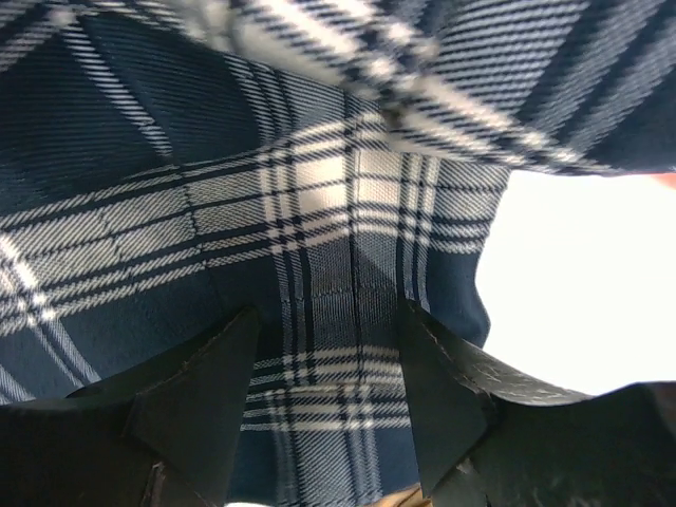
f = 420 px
Could you estimate how far the point at [413, 349] is from the camera (meters)? Digits only.
=> 0.120
Is the point at [275, 421] less than 0.08 m away from where the picture was taken?
=> no
How far away does the point at [243, 154] sit from the point where this was shot (meters)? Digits only.
=> 0.120
distance from camera to the point at [194, 125] (meters)? Digits only.
=> 0.112
distance the point at [275, 421] and the point at [413, 349]
(Unit: meters) Digits only.
=> 0.066
Quick one: depth of the point at [85, 179] (meters)? Digits only.
=> 0.112
depth of the point at [631, 281]
(Unit: meters) Digits only.
=> 0.202
Can you tell how far the point at [567, 240] is from the camera (meters)? Digits only.
=> 0.180
